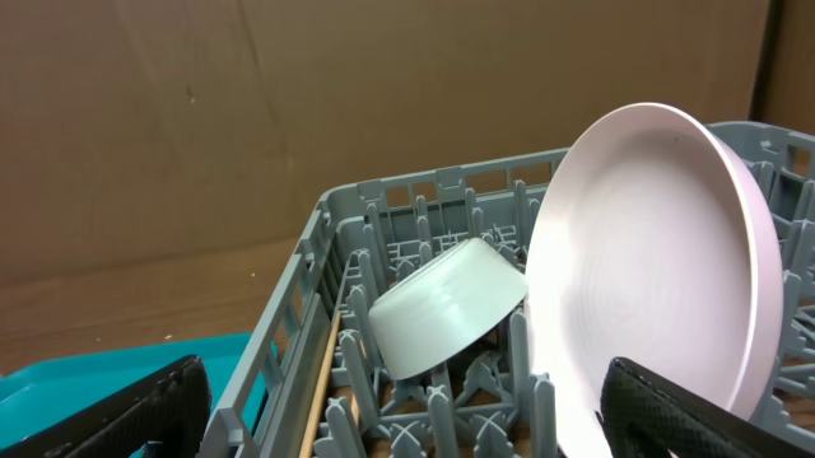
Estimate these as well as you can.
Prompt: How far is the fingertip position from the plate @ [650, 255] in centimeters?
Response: 17.7

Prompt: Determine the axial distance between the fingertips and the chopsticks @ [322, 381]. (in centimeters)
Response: 16.9

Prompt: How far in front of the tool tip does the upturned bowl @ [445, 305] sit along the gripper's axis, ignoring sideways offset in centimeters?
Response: 12.6

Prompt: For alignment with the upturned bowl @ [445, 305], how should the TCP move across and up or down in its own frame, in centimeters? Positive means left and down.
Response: -2.3, 6.9

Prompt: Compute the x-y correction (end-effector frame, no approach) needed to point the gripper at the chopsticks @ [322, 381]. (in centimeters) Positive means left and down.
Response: 6.4, 17.0

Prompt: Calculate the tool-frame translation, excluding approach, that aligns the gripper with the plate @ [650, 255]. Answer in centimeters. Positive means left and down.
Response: -12.8, 3.1

